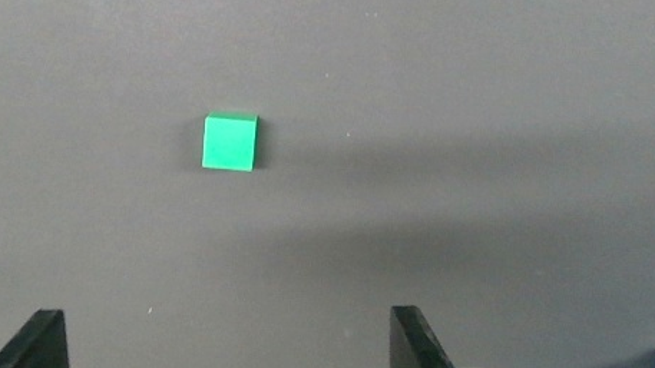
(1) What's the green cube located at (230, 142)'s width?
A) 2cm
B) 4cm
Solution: B
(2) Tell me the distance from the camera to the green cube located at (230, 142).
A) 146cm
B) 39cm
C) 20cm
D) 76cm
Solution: B
